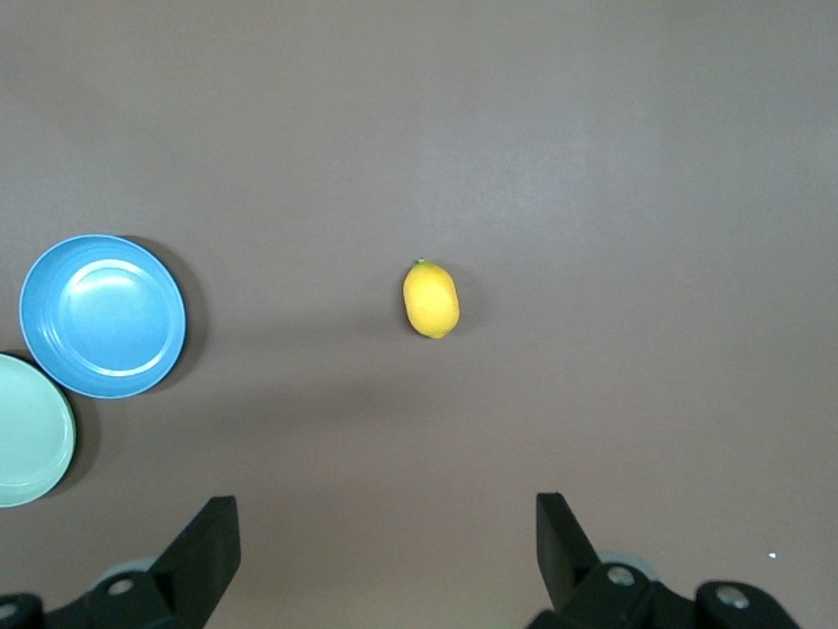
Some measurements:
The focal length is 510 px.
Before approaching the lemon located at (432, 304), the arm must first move 26 mm to the right and 28 mm up.
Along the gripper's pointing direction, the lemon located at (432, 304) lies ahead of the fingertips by 387 mm.
